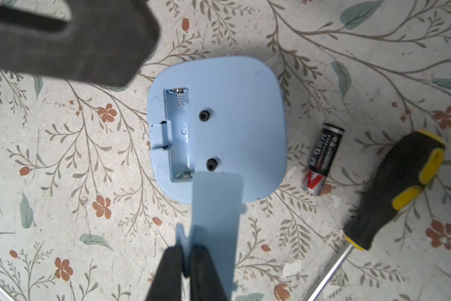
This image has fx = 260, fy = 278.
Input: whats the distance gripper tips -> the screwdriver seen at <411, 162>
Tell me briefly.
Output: 15.6 centimetres in a straight line.
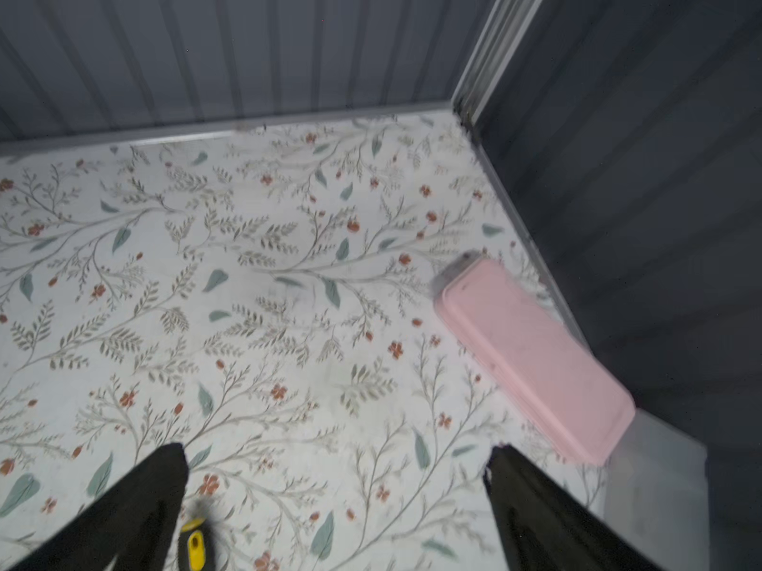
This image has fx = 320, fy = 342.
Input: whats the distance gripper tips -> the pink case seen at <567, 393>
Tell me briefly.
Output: 32.4 centimetres in a straight line.
